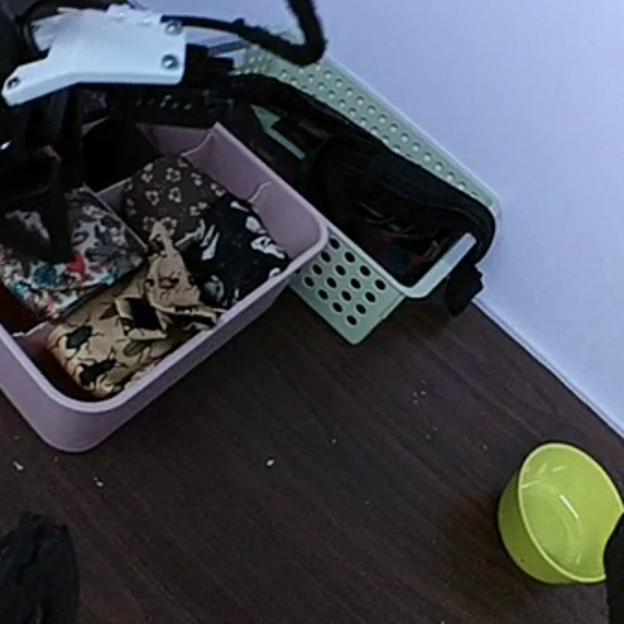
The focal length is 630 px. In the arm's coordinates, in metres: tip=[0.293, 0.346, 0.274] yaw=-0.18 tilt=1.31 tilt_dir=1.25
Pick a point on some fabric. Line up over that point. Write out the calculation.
Fabric: at (231, 253)
Going straight down, the gripper lands: below the image
Offset right in the image ≈ 0.016 m
Offset up in the image ≈ 0.254 m
Image right, in the arm's axes = (cos(yaw), sin(yaw)) = (cos(-0.18), sin(-0.18)) = (0.984, -0.179)
Image up, in the arm's axes = (-sin(yaw), cos(yaw)) = (0.179, 0.984)
Move = offset right × image right + offset up × image up = 0.016 × (0.984, -0.179) + 0.254 × (0.179, 0.984) = (0.061, 0.247) m
New position = tip + move = (0.293, 0.346) + (0.061, 0.247) = (0.354, 0.593) m
Length of the move = √(0.061² + 0.247²) = 0.254 m
Already lined up (within 0.02 m)? 0.254 ≥ 0.02, so no
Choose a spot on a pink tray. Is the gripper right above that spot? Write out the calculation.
Pink tray: at (67, 421)
Going straight down, the gripper lands: below the image
Offset right in the image ≈ -0.054 m
Offset up in the image ≈ 0.121 m
Image right, in the arm's axes = (cos(yaw), sin(yaw)) = (cos(-0.18), sin(-0.18)) = (0.984, -0.179)
Image up, in the arm's axes = (-sin(yaw), cos(yaw)) = (0.179, 0.984)
Move = offset right × image right + offset up × image up = -0.054 × (0.984, -0.179) + 0.121 × (0.179, 0.984) = (-0.031, 0.129) m
New position = tip + move = (0.293, 0.346) + (-0.031, 0.129) = (0.262, 0.475) m
Length of the move = √((-0.031)² + 0.129²) = 0.133 m
Lined up (within 0.02 m)? 0.133 ≥ 0.02, so no
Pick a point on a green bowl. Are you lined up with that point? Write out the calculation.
Green bowl: at (560, 504)
Going straight down, the gripper lands: below the image
Offset right in the image ≈ 0.316 m
Offset up in the image ≈ 0.154 m
Image right, in the arm's axes = (cos(yaw), sin(yaw)) = (cos(-0.18), sin(-0.18)) = (0.984, -0.179)
Image up, in the arm's axes = (-sin(yaw), cos(yaw)) = (0.179, 0.984)
Move = offset right × image right + offset up × image up = 0.316 × (0.984, -0.179) + 0.154 × (0.179, 0.984) = (0.339, 0.095) m
New position = tip + move = (0.293, 0.346) + (0.339, 0.095) = (0.632, 0.441) m
Length of the move = √(0.339² + 0.095²) = 0.352 m
Lined up (within 0.02 m)? 0.352 ≥ 0.02, so no
